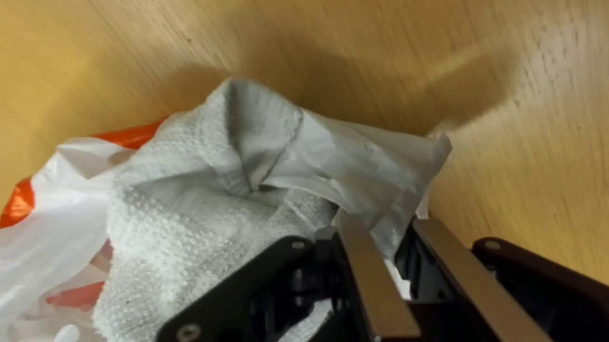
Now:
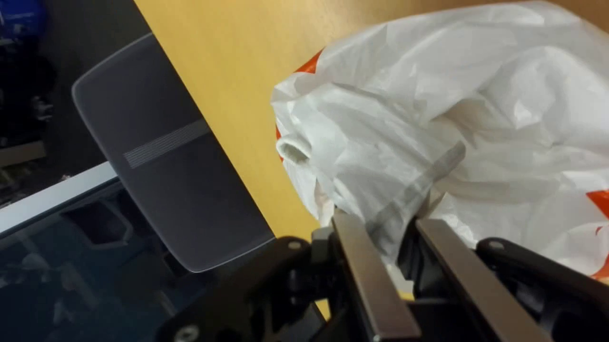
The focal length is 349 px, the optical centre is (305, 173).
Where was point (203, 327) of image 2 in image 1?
on the gripper
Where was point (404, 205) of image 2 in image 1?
moved
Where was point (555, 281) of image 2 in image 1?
on the gripper
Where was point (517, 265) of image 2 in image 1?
on the gripper
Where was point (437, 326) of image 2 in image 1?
on the gripper
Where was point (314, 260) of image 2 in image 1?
on the gripper
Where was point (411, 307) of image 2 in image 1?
on the gripper
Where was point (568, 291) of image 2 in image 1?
on the gripper
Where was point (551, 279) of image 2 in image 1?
on the gripper
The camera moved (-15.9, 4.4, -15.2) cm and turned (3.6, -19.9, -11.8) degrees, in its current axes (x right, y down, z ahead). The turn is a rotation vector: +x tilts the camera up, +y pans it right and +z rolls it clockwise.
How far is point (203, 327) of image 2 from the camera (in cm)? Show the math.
Match in image 1: it moves with the camera, so can't triangulate
Depth by eye ≈ 7.9 cm
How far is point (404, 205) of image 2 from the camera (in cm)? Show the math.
Match in image 1: it moved, so can't triangulate
Depth by eye ≈ 13.8 cm
